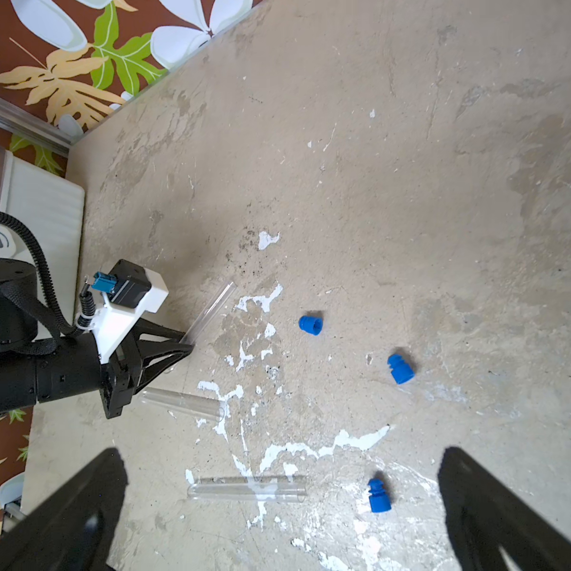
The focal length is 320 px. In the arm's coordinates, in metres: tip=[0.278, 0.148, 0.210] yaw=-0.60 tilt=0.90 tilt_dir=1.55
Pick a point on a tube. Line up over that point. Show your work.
Tube: pixel (201, 407)
Spot straight below the gripper: (422, 410)
Gap right in the picture: about -0.248 m
Gap up in the picture: about -0.013 m
Picture right, in the arm's axes = (cos(yaw), sin(yaw)) = (cos(-0.60), sin(-0.60)) = (0.825, -0.565)
Picture up, in the arm's axes = (-sin(yaw), cos(yaw)) = (0.565, 0.825)
Move = gap right * picture right + gap up * picture up = -0.248 * (0.825, -0.565) + (-0.013) * (0.565, 0.825) = (-0.212, 0.129) m
New position = tip + move = (0.278, 0.148) + (-0.212, 0.129) = (0.066, 0.277) m
Distance to move = sqrt((-0.212)^2 + 0.129^2) = 0.248 m
Lined up to begin with (within 0.02 m)? 0.248 >= 0.02, so no
